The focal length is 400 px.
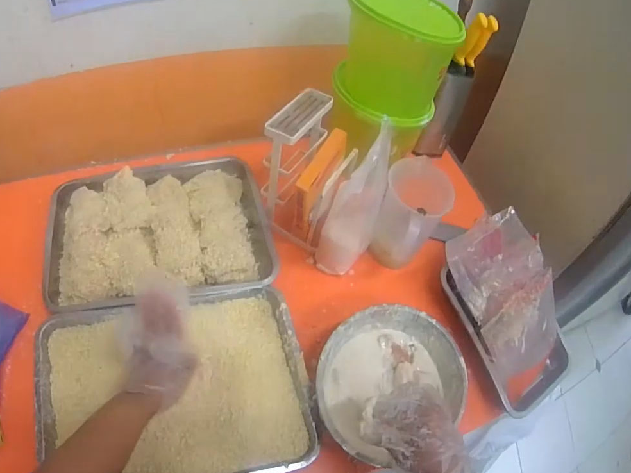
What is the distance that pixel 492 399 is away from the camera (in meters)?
0.731

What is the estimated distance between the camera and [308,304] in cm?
65.1

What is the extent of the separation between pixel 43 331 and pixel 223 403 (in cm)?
29.0

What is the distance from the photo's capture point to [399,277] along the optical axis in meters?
0.699

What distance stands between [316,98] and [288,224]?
23.0 centimetres

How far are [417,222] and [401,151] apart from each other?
22.9 cm

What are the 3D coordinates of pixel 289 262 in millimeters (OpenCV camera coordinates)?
(-44, 45, 681)

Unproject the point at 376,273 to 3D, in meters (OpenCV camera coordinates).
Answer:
(0.110, 0.064, 0.699)

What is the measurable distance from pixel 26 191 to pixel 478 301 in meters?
0.874

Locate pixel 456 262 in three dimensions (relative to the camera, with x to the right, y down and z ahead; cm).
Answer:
(23.2, 4.0, 60.9)

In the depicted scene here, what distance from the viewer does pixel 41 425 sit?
1.276 ft

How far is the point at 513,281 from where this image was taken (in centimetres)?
59.0

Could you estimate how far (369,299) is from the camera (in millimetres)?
669

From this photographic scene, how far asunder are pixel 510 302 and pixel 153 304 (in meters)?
0.541

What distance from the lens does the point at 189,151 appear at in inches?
30.50

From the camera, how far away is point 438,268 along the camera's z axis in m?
0.726

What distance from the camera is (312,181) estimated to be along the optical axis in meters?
0.548
